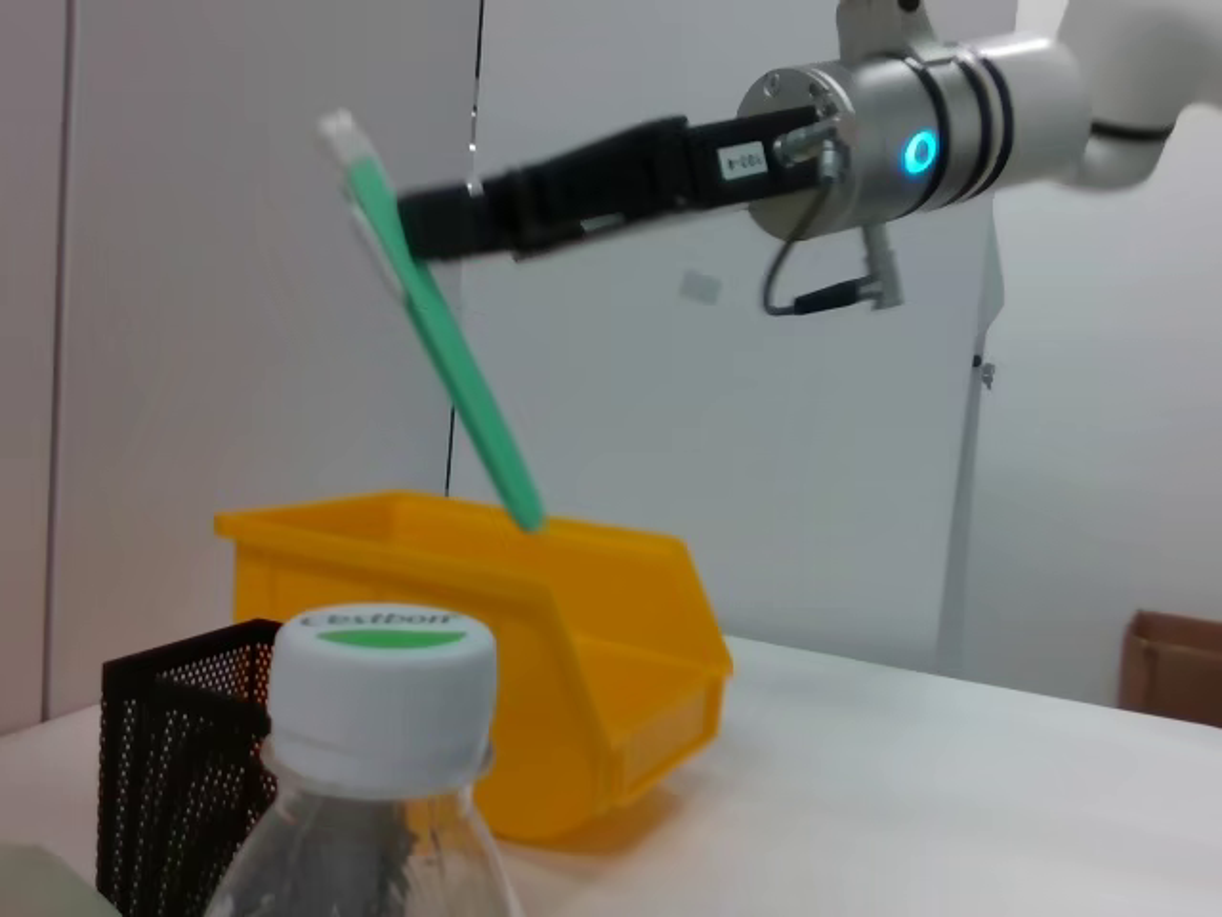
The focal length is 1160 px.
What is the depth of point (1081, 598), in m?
2.229
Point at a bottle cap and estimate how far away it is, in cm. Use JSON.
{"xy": [379, 688], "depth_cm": 15.3}
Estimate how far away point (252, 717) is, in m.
0.336
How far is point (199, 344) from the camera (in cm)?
66.7
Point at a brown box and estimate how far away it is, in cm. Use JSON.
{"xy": [1173, 654], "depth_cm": 210.7}
